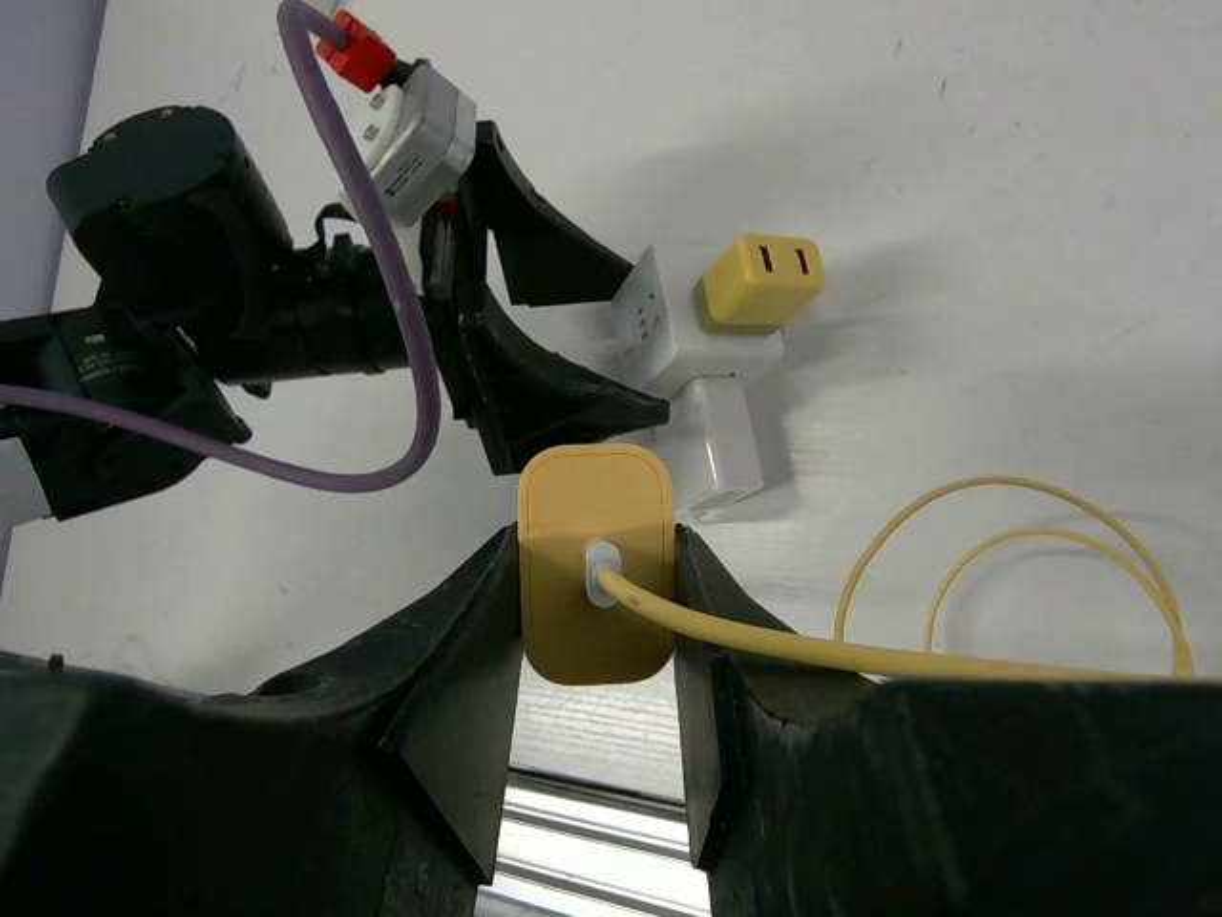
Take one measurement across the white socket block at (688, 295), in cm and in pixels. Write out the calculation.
Physical size ≈ 6.0 cm
Endpoints: (678, 245), (705, 374)
Size in the image = sqrt((705 - 678)^2 + (374 - 245)^2) = 132 px
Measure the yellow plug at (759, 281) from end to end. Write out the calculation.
Physical size ≈ 5.3 cm
Endpoints: (701, 281), (825, 281)
Size in the image = 825 - 701 = 124 px
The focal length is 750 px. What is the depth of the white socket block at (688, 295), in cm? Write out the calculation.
Depth = focal length * physical size / size in the image = 750 * 6.0 / 132 = 34.1 cm
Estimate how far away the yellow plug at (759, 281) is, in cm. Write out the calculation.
Depth = focal length * physical size / size in the image = 750 * 5.3 / 124 = 32.1 cm
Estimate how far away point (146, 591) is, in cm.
60.6
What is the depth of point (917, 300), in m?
0.371
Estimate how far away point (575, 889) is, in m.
0.403
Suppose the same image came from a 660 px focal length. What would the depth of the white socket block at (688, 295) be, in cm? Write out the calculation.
Depth = focal length * physical size / size in the image = 660 * 6.0 / 132 = 30.0 cm
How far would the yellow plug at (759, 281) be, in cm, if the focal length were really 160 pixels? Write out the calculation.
Depth = focal length * physical size / size in the image = 160 * 5.3 / 124 = 6.8 cm
